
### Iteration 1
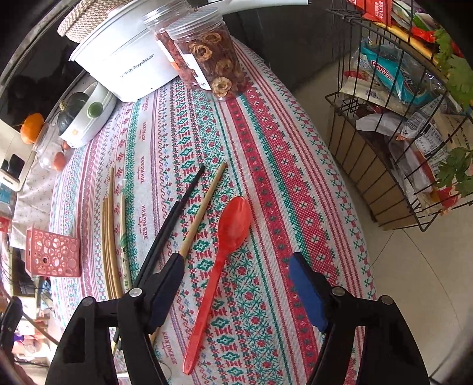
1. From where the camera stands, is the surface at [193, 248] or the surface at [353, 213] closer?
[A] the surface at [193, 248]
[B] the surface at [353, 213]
B
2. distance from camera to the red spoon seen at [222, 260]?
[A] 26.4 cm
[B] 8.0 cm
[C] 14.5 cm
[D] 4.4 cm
C
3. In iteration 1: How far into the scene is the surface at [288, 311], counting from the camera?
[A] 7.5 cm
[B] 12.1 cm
B

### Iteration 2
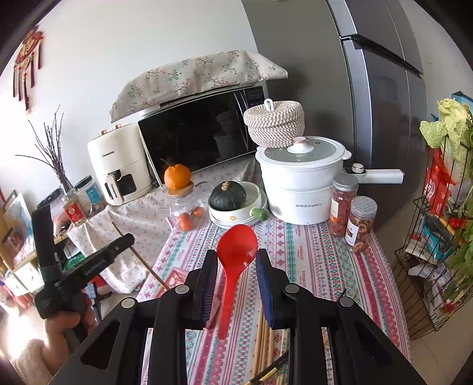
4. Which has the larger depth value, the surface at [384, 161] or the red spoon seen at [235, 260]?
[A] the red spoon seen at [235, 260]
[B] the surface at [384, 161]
B

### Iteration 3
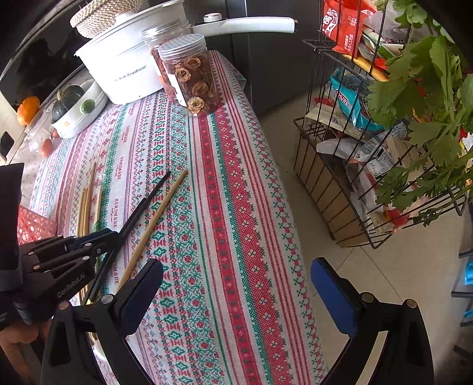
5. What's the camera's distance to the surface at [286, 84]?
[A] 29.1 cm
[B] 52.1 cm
B
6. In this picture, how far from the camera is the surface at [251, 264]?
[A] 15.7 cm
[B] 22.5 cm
A
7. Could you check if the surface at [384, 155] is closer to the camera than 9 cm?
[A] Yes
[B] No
B

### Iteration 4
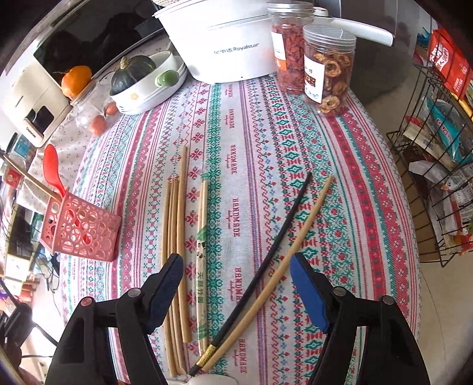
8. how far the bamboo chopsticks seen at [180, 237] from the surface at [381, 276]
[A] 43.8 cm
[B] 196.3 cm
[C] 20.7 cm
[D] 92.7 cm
C
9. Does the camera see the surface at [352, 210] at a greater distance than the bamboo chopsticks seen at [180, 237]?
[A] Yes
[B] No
B

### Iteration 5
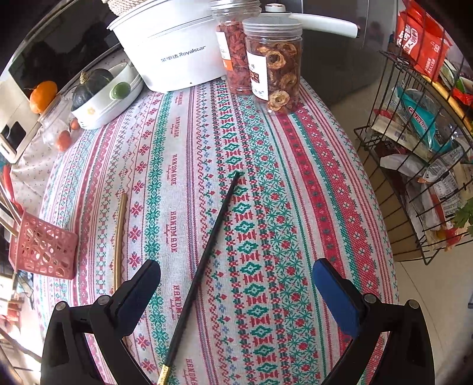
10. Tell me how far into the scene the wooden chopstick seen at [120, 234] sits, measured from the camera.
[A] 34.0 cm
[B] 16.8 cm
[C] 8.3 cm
B
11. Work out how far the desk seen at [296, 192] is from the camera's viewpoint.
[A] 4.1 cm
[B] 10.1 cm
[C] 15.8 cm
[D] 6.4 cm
C
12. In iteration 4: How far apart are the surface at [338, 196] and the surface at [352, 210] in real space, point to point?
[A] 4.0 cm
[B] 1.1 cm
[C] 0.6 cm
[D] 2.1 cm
D
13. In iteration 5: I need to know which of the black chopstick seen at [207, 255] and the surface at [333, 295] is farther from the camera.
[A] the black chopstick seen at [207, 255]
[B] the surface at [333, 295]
A
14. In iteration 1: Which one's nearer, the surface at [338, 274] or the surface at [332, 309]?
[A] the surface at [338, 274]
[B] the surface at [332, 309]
B
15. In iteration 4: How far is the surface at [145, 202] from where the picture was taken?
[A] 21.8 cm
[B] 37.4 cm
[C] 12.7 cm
A
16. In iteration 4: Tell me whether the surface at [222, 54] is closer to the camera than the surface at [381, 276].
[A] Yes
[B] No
B
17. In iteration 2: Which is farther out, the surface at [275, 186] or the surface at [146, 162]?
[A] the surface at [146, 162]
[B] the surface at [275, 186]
A
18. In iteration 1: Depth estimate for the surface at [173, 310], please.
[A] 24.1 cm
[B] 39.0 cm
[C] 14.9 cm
C
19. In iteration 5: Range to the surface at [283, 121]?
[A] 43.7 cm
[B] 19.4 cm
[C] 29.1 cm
B
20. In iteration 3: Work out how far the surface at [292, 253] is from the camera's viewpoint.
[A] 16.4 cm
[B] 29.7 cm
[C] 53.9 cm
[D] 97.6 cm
A
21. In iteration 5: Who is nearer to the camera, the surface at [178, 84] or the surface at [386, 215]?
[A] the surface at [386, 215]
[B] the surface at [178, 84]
B
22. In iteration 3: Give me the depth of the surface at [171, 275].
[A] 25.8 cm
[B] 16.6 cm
B
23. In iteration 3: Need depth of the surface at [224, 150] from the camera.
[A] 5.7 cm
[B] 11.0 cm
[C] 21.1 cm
C
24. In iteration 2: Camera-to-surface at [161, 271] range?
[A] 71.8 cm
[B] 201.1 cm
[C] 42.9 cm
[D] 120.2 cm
C
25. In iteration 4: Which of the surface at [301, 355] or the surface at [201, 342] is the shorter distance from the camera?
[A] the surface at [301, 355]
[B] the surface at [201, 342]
A
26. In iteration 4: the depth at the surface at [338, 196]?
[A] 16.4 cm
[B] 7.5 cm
A
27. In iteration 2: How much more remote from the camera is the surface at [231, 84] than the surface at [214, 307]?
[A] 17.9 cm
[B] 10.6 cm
A
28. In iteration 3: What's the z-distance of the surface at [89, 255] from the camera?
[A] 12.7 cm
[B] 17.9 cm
A
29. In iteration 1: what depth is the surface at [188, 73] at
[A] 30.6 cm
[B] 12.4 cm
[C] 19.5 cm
C
